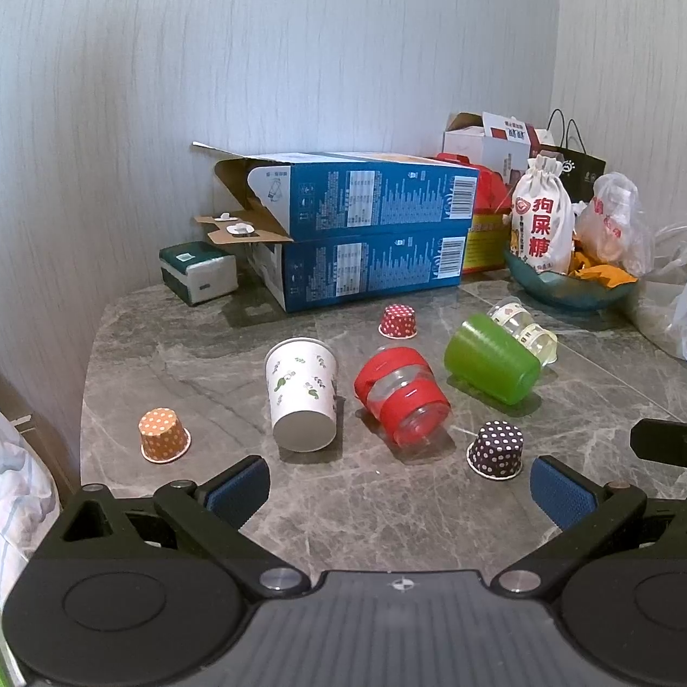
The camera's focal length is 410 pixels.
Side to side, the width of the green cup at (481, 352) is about 63 millimeters.
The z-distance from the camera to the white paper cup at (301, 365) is 335 millimeters.
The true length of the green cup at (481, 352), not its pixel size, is 95 millimeters.
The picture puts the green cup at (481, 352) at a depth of 397 millimeters.
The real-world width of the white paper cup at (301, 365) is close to 57 millimeters.
